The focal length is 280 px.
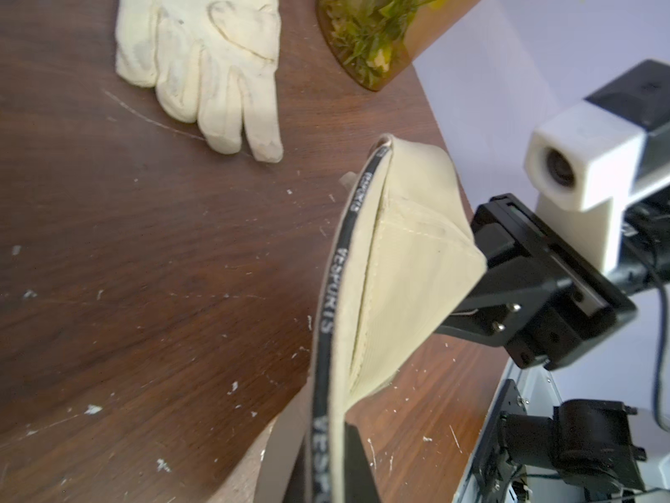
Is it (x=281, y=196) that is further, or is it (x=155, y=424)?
(x=281, y=196)

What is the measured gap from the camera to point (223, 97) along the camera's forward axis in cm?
25.0

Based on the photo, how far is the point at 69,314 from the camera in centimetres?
14.8

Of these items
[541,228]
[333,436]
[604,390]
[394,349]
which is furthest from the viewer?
[604,390]

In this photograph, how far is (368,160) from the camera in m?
0.12

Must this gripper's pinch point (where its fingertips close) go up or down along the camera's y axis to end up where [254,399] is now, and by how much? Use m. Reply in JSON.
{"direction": "down", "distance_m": 0.046}

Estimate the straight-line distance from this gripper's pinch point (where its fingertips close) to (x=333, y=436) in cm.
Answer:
3.8

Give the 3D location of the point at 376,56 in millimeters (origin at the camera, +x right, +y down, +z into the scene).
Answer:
(56, -248, 411)

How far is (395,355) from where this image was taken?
114 mm

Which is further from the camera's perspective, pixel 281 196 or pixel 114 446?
pixel 281 196

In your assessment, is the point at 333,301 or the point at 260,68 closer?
the point at 333,301

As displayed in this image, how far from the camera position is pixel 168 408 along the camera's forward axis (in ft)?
0.54

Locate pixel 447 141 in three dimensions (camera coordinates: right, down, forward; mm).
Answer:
(238, -216, 634)

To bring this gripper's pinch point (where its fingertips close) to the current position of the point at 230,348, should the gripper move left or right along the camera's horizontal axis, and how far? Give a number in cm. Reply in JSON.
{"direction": "left", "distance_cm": 7.3}

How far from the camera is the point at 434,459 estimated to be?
31.6 cm

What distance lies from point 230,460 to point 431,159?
215mm

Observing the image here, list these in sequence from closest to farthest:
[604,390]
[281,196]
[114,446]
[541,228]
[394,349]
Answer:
[394,349]
[114,446]
[541,228]
[281,196]
[604,390]

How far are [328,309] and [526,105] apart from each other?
637 mm

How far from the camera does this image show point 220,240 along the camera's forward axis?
0.724 feet

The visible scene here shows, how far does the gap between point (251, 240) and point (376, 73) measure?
0.33 m

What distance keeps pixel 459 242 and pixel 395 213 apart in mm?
31

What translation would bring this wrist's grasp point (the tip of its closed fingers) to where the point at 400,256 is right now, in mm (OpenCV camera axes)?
(32, -55, 27)

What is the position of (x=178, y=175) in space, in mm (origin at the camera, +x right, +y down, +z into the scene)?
(-120, -54, 214)

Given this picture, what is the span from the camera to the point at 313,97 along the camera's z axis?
1.166 ft

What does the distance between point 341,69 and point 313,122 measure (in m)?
0.13

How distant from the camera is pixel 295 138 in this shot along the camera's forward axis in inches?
12.35

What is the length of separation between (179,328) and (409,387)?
25.7 centimetres
